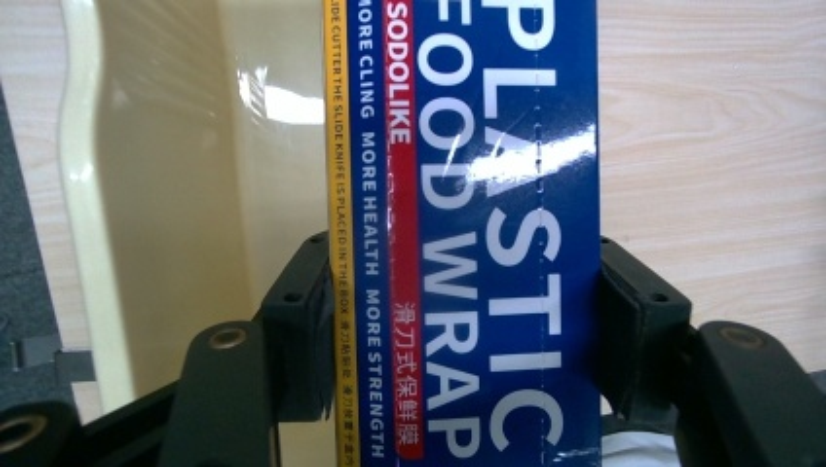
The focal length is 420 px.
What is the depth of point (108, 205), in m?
0.12
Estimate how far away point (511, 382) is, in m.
0.08
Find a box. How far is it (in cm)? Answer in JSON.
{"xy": [462, 174], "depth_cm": 8.2}
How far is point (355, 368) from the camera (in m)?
0.08
